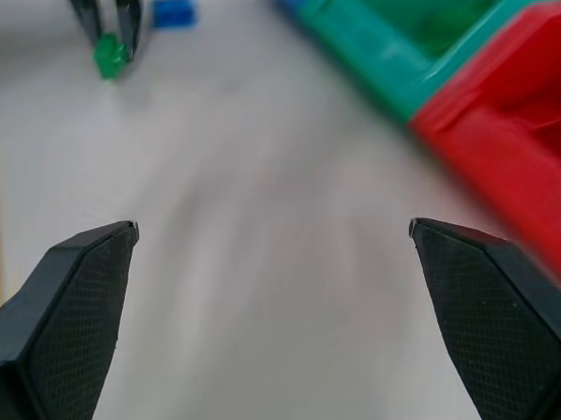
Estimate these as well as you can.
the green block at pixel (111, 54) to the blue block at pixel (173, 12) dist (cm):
7
